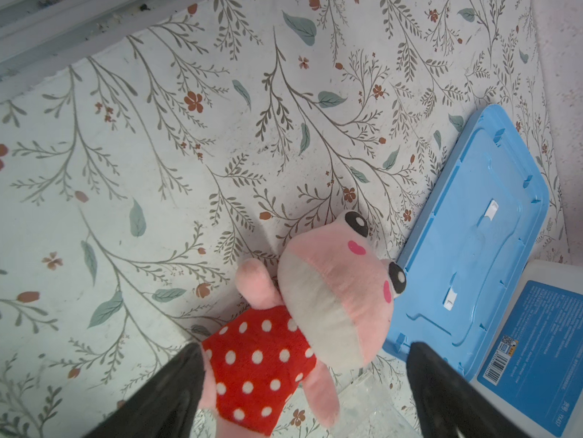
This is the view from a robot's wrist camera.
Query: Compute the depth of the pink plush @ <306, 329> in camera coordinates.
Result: approx. 18.2 centimetres
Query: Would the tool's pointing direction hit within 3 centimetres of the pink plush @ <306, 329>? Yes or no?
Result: no
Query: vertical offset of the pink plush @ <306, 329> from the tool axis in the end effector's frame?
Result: 6.4 centimetres down
